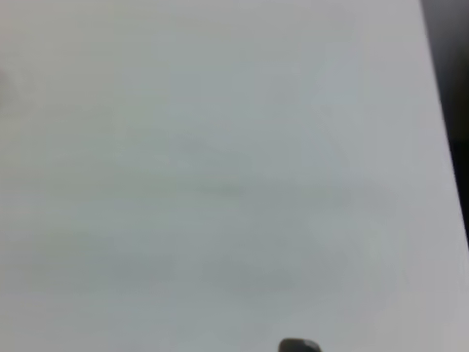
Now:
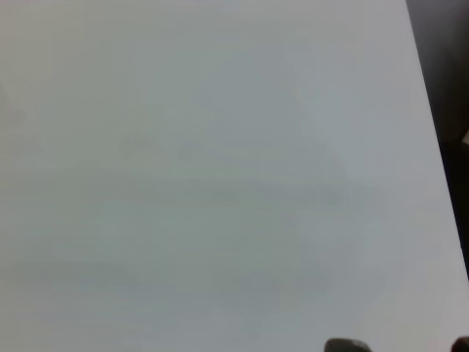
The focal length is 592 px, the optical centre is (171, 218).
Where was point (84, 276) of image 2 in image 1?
[90, 270]
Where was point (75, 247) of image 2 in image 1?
[81, 241]
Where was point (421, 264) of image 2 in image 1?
[427, 266]
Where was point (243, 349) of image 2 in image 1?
[246, 346]
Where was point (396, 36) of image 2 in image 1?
[408, 35]
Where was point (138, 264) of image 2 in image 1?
[144, 259]
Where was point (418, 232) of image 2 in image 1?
[425, 233]
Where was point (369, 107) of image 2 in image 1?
[379, 106]
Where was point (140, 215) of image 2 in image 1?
[147, 210]
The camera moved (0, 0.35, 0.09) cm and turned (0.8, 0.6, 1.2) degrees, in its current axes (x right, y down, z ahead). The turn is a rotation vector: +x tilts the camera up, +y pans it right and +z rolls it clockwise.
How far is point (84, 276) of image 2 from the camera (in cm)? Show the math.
Match in image 1: (90, 270)
Lens distortion: small
With the camera's turn undone = (90, 270) rotated by (-0.8, -0.6, -1.2) degrees = (85, 280)
Disparity in y = 280 − 276 = 4 px, too small to triangulate
Depth by eye ≈ 50.8 cm
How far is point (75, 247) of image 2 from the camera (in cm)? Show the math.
Match in image 1: (81, 241)
Lens distortion: small
With the camera's turn undone = (81, 241) rotated by (-0.8, -0.6, -1.2) degrees = (75, 251)
Disparity in y = 251 − 247 = 4 px, too small to triangulate
Depth by eye ≈ 52.2 cm
